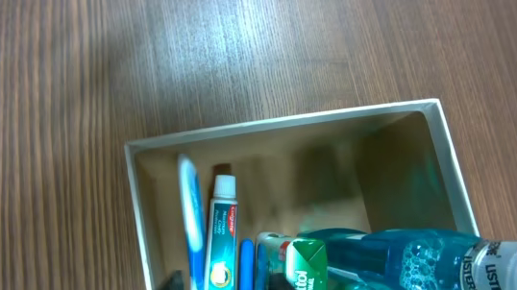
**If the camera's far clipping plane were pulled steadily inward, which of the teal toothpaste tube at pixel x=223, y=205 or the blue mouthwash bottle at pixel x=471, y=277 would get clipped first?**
the teal toothpaste tube

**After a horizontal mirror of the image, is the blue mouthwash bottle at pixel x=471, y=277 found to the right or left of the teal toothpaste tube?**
left

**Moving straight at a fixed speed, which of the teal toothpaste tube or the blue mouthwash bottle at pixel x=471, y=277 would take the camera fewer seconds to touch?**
the blue mouthwash bottle

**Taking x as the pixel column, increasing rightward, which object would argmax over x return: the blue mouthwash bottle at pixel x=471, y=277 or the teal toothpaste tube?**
the blue mouthwash bottle

